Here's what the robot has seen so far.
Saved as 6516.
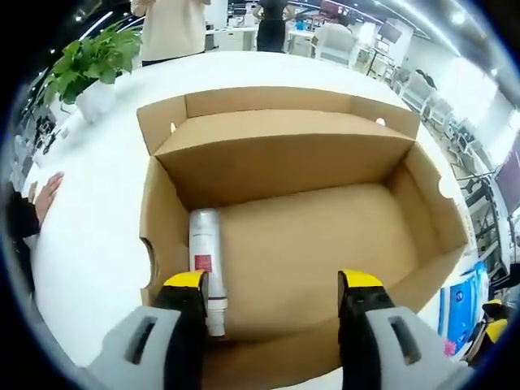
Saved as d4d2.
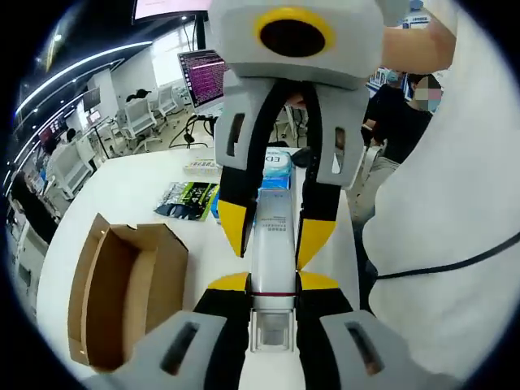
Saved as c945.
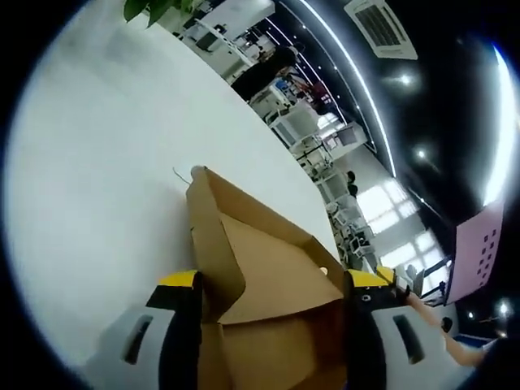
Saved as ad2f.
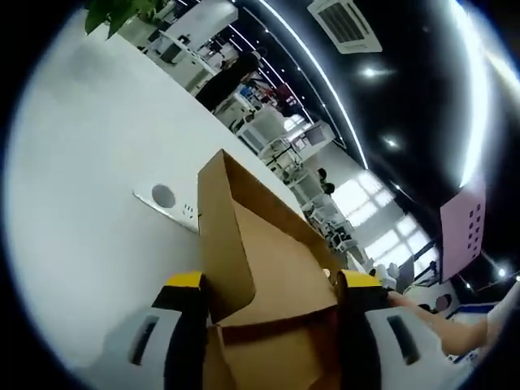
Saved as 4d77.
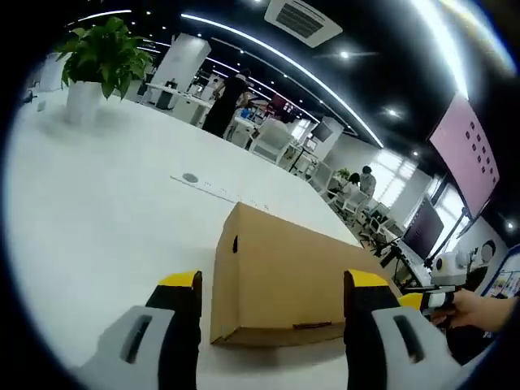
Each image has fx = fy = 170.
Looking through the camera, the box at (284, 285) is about 0.123 m away.
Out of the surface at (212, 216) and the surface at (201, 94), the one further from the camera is the surface at (201, 94).
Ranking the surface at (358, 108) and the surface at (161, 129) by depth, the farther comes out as the surface at (358, 108).
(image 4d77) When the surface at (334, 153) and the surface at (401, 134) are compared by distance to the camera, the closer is the surface at (401, 134).
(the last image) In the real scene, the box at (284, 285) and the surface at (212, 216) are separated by 0.221 m, point to point.
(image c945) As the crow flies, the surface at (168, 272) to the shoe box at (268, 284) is 0.105 m.
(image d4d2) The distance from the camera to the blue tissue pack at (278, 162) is 0.362 m.
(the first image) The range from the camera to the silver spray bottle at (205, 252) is 0.139 m.
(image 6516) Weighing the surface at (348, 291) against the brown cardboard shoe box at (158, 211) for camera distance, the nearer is the surface at (348, 291).
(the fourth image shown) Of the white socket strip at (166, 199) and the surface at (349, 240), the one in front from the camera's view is the white socket strip at (166, 199).
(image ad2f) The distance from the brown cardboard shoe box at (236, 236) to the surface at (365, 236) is 4.992 m.
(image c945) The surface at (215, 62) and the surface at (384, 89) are 3.290 m apart.
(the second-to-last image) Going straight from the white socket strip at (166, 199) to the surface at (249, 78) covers 2.566 m.
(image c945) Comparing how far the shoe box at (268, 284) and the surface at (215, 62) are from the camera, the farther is the surface at (215, 62).
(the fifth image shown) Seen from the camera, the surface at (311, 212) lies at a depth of 0.648 m.
